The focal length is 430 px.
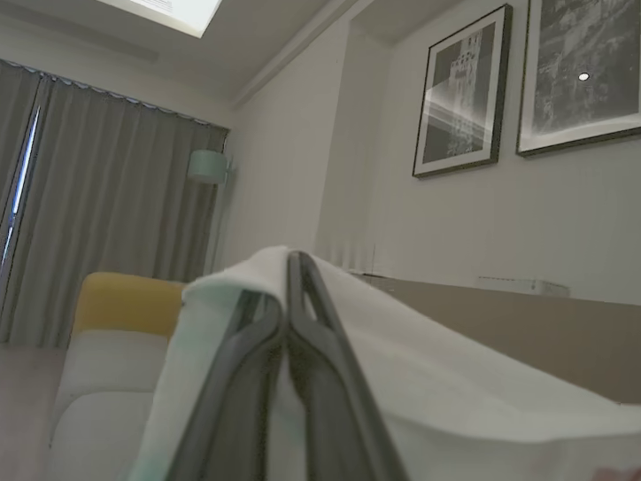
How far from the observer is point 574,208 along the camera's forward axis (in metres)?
1.308

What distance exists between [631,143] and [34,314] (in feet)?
11.566

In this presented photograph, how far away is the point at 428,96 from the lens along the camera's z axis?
1920 millimetres

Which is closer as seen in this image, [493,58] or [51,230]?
[493,58]

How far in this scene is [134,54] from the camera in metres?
3.163

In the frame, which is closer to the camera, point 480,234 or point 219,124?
point 480,234

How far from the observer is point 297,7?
241.1 cm

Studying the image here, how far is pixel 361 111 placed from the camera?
216.8 cm

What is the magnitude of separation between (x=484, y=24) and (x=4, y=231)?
3258 millimetres

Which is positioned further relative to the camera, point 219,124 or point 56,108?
point 219,124

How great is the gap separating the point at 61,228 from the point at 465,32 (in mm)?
2962

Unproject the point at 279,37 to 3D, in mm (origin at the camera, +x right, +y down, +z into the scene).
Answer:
(-262, -1297, 2717)

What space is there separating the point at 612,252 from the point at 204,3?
267.8 cm

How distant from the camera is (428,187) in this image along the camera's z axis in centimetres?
185.3

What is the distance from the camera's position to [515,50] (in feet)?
5.254

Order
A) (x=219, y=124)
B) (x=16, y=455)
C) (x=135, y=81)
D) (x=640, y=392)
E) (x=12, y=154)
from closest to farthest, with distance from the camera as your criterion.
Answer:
1. (x=640, y=392)
2. (x=16, y=455)
3. (x=12, y=154)
4. (x=135, y=81)
5. (x=219, y=124)

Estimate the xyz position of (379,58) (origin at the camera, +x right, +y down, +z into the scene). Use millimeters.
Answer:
(301, -934, 2234)

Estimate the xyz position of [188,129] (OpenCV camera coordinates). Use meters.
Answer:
(-1.134, -0.952, 3.611)

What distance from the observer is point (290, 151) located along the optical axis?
2470mm

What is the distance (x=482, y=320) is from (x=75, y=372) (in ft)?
4.818

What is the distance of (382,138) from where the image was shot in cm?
218.8

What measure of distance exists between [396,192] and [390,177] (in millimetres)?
96

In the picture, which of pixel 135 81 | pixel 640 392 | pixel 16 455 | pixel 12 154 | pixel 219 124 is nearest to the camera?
pixel 640 392
